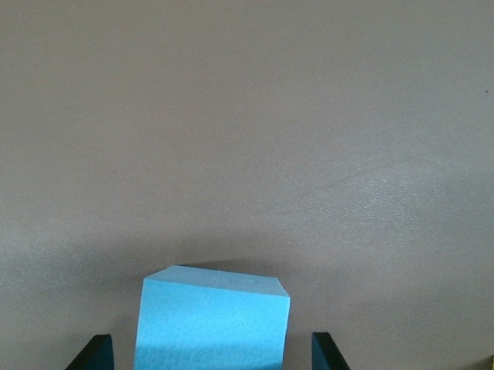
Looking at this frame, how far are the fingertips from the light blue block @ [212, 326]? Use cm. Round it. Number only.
3
